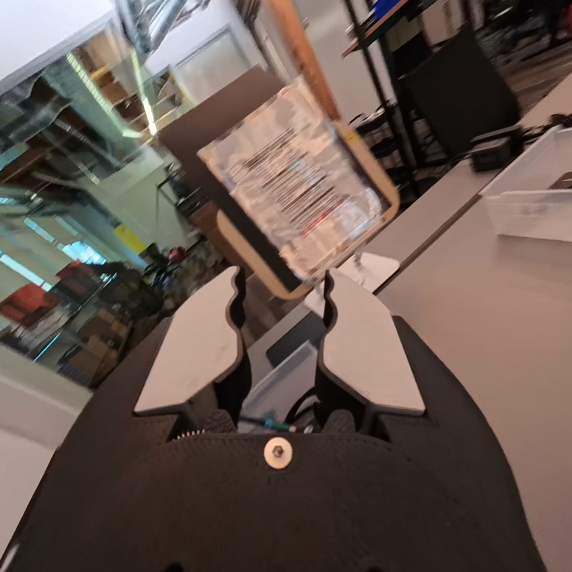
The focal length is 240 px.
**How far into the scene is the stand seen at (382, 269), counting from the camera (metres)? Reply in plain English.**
Close to 0.59 meters.

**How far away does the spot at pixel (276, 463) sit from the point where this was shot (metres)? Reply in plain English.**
I'd estimate 0.05 meters.

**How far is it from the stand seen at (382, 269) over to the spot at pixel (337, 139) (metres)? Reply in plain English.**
Around 0.31 meters.

